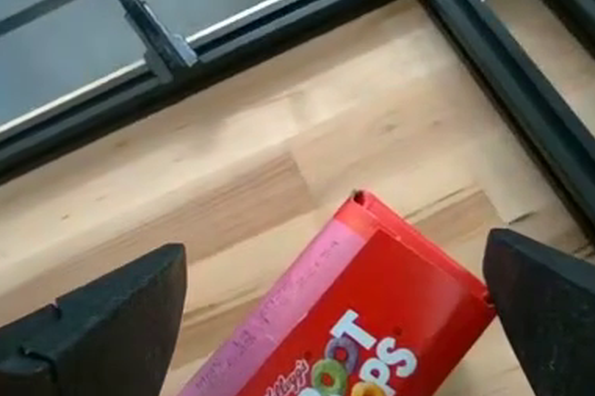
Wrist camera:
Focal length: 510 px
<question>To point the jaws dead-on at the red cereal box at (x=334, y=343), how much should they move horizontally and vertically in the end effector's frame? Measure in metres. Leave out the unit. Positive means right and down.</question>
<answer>-0.002, 0.015</answer>
